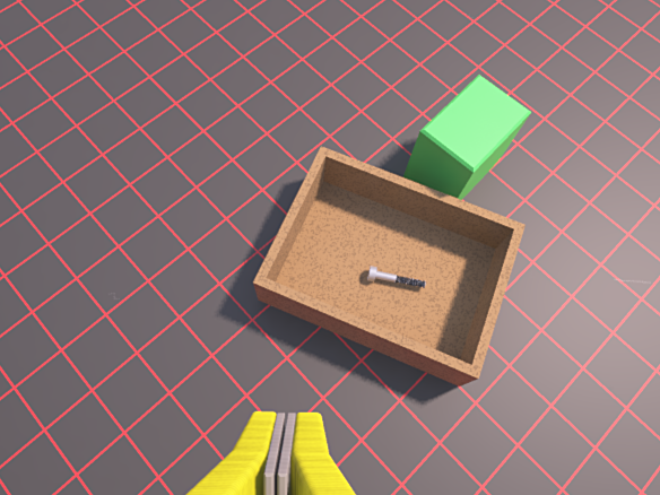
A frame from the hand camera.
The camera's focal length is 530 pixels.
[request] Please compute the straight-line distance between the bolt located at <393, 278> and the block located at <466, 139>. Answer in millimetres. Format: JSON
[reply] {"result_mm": 75}
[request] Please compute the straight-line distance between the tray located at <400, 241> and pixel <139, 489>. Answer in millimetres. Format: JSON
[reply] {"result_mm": 169}
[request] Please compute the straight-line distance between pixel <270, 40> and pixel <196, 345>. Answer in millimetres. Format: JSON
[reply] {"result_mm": 191}
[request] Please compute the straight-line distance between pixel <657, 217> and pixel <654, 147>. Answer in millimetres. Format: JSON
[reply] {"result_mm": 46}
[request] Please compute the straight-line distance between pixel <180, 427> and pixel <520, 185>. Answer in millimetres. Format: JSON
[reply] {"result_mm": 217}
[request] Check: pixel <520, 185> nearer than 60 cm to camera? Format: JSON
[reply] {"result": true}
